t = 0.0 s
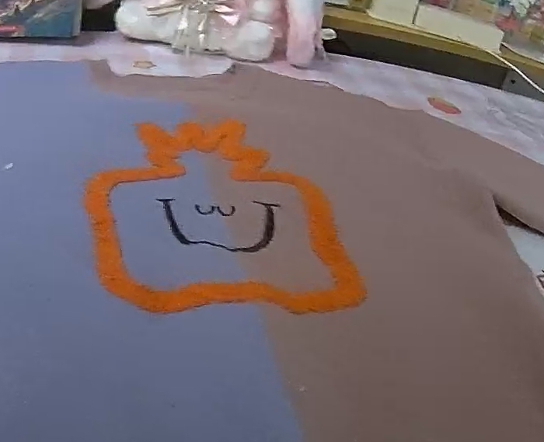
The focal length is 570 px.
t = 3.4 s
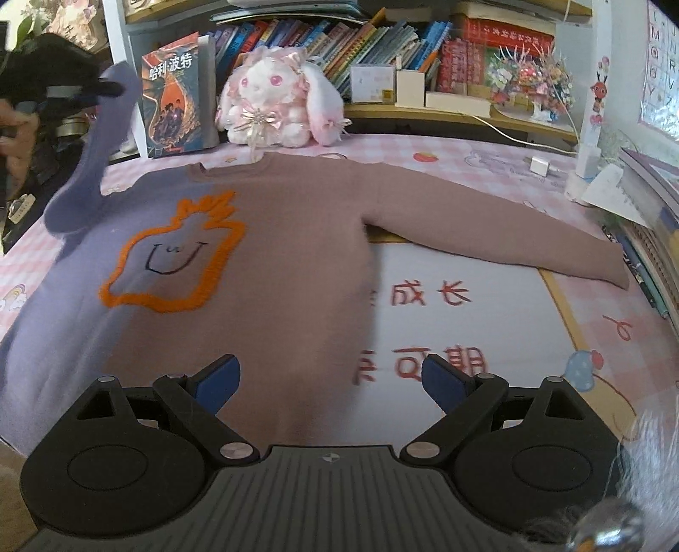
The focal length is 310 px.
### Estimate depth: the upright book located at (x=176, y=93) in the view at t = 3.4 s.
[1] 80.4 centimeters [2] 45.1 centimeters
2

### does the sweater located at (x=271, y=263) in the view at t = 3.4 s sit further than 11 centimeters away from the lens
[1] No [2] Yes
2

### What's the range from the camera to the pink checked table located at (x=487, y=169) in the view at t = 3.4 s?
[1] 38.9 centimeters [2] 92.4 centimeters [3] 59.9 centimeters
1

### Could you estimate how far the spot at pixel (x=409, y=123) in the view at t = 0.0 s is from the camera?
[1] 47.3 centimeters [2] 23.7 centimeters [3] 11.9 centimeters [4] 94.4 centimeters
1

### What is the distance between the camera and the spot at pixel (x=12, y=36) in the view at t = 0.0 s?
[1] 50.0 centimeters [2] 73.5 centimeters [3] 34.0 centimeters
1

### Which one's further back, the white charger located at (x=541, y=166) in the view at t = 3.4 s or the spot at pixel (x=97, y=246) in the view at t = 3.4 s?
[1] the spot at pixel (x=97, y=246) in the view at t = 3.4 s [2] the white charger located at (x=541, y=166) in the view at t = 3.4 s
2

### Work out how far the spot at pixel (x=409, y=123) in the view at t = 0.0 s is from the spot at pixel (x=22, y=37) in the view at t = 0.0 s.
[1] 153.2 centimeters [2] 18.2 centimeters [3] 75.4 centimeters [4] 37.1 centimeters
4

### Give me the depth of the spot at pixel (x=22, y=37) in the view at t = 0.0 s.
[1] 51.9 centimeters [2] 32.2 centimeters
1

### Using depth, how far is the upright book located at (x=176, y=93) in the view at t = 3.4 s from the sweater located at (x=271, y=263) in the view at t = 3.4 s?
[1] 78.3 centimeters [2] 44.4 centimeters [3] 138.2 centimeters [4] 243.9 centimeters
2

